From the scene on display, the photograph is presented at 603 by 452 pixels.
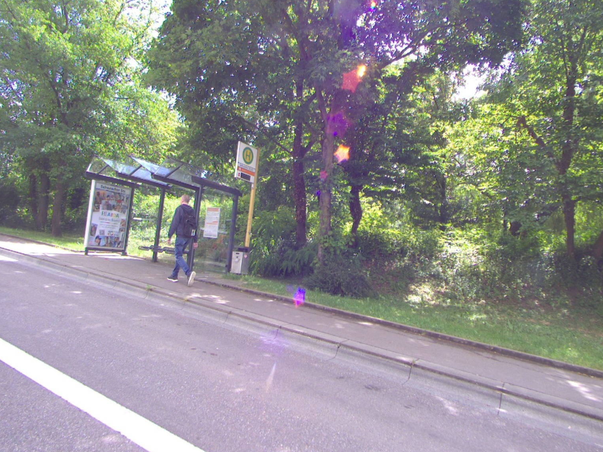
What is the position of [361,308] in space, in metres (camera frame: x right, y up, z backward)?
(1.20, -1.60, -7.78)

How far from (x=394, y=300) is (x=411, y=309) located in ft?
3.39

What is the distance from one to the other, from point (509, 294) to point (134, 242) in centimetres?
1540

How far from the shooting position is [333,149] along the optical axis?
34.0 feet

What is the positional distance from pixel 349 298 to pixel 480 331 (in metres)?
2.83

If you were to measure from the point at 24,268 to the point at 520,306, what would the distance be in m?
12.0

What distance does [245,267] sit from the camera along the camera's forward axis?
33.6 ft

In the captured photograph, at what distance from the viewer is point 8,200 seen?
63.9 ft

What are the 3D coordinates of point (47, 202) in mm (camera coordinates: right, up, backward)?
(-13074, 1154, -20352)

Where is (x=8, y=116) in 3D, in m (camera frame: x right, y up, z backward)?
(-10.73, 3.83, -14.54)

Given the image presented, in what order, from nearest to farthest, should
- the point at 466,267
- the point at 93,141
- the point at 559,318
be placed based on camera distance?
1. the point at 559,318
2. the point at 466,267
3. the point at 93,141

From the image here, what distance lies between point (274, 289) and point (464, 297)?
5550 millimetres

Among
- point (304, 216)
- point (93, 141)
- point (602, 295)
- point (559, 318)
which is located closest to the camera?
point (559, 318)

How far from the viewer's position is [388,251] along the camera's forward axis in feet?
45.9

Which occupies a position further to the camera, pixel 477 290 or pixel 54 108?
pixel 54 108

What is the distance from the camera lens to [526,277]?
11461mm

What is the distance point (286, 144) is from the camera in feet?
46.8

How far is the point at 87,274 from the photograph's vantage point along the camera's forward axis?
27.8 ft

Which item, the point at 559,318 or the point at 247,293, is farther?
the point at 559,318

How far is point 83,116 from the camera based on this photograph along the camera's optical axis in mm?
16719

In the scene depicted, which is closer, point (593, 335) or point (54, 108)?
point (593, 335)

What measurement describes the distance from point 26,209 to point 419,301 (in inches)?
821

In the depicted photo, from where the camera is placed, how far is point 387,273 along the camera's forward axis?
12.6 meters
